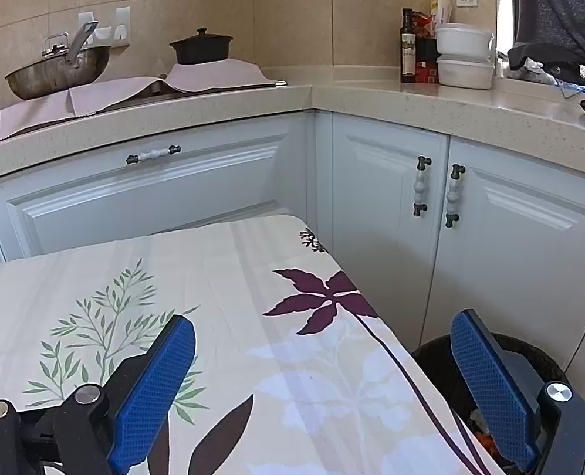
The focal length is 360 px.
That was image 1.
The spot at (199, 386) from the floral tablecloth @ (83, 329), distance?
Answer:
Measured point to point, the spot at (199, 386) and the floral tablecloth @ (83, 329) are 165 mm apart.
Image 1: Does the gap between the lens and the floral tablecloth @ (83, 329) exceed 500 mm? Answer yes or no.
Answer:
No
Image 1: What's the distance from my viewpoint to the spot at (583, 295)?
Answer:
The spot at (583, 295) appears at a camera distance of 425 mm.
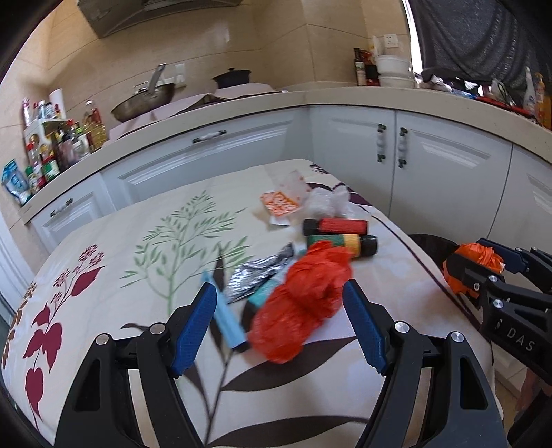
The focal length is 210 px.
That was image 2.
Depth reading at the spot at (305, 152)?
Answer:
From the lens, the spot at (305, 152) is about 855 mm away.
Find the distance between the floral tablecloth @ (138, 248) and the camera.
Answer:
The depth at the floral tablecloth @ (138, 248) is 273 mm.
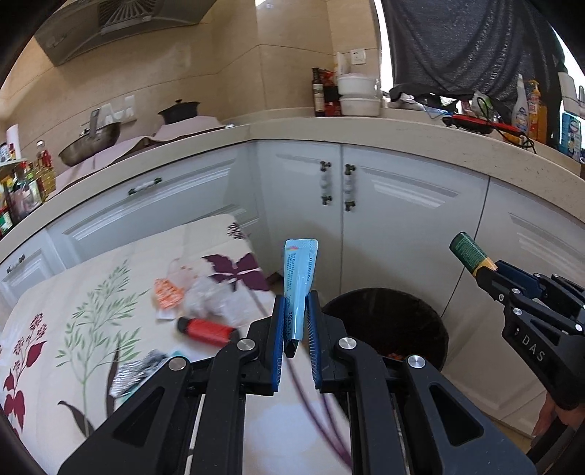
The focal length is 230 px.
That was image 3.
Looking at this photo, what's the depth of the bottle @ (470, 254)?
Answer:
Along the camera's viewing axis, the bottle @ (470, 254) is 153 mm out.
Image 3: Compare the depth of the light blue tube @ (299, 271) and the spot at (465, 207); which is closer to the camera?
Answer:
Looking at the light blue tube @ (299, 271) and the spot at (465, 207), what sits nearer the lens is the light blue tube @ (299, 271).
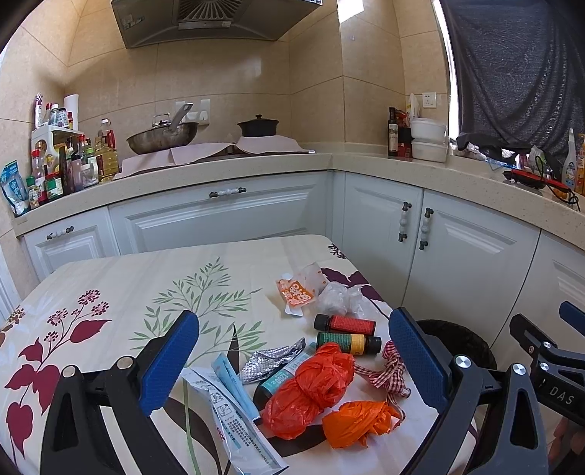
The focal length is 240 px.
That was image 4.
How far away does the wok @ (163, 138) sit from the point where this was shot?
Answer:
From where the picture was taken, the wok @ (163, 138) is about 721 mm away.
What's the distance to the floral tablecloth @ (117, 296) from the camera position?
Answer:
The floral tablecloth @ (117, 296) is at a depth of 323 mm.
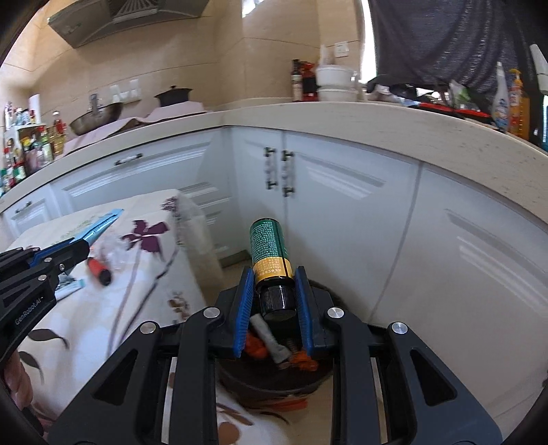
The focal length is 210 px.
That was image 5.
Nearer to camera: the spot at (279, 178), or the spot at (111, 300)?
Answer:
Checking the spot at (279, 178) against the spot at (111, 300), the one with less depth is the spot at (111, 300).
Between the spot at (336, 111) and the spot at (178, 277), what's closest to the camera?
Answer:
In the comparison between the spot at (336, 111) and the spot at (178, 277), the closer to the camera is the spot at (336, 111).
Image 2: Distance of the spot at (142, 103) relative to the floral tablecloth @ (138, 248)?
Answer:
Straight-line distance, the floral tablecloth @ (138, 248) to the spot at (142, 103): 692 mm.
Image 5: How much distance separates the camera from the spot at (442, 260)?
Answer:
The spot at (442, 260) is at a depth of 228 mm.
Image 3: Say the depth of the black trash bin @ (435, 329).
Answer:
The distance between the lens and the black trash bin @ (435, 329) is 375 mm.
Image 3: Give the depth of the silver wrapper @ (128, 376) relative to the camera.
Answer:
The camera sees the silver wrapper @ (128, 376) at a depth of 148 mm.
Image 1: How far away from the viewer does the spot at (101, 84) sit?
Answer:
The distance between the camera and the spot at (101, 84) comes out to 700 mm.
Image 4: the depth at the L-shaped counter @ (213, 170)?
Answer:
Looking through the camera, the L-shaped counter @ (213, 170) is about 669 mm away.
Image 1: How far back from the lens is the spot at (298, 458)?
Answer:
The estimated depth of the spot at (298, 458) from the camera is 214 mm.
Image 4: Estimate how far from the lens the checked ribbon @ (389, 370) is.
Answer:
The checked ribbon @ (389, 370) appears at a camera distance of 186 mm.
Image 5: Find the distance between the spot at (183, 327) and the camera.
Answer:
The spot at (183, 327) is at a depth of 68 mm.
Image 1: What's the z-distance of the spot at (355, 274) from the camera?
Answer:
The distance between the camera and the spot at (355, 274) comes out to 955 mm.
